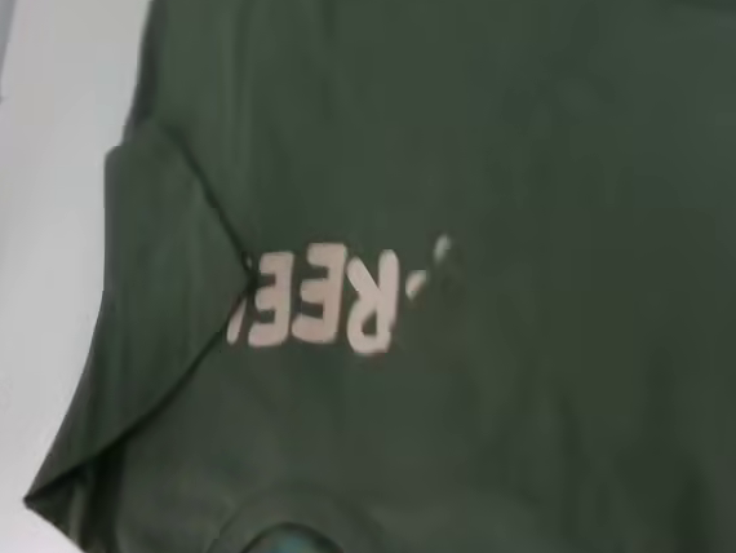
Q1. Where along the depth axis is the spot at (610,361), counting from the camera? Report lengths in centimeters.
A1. 29.3

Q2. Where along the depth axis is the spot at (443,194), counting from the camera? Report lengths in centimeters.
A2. 37.4

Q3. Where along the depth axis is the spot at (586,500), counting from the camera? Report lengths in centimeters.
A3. 28.8

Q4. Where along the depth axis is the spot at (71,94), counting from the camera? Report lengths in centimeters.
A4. 73.5

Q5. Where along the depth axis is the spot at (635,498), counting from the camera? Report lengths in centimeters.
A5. 27.5

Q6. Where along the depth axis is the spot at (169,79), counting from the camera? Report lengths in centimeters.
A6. 60.2

